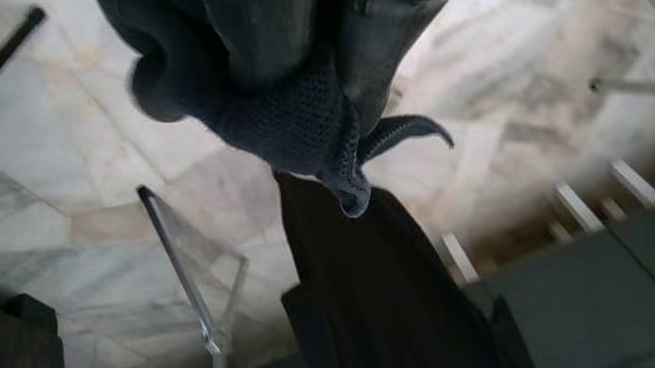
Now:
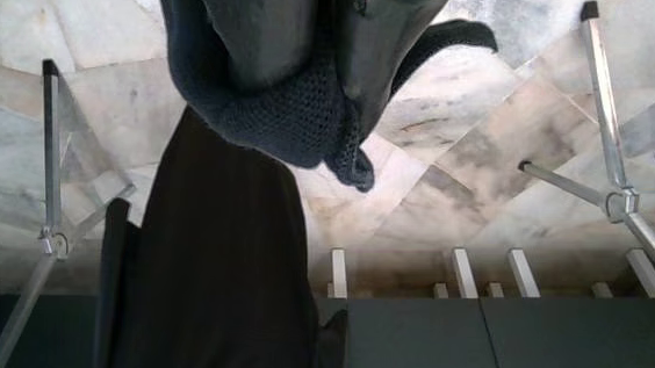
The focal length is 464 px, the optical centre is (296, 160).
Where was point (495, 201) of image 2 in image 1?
[578, 128]
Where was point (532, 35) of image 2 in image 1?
out of view
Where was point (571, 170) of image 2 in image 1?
[642, 68]
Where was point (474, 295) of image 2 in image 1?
[598, 224]
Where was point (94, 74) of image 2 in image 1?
[183, 181]
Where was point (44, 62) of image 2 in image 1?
[138, 189]
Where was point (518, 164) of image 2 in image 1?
[588, 86]
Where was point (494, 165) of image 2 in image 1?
[565, 97]
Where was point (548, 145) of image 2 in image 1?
[611, 57]
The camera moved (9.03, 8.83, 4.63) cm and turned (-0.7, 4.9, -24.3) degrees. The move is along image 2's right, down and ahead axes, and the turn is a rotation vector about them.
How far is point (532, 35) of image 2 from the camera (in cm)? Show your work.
Match in image 1: out of view, so can't triangulate
Estimated depth ≈ 89.0 cm
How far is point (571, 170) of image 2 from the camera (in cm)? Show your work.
Match in image 1: (642, 68)
Lens distortion: too large to triangulate
Estimated depth ≈ 118.8 cm
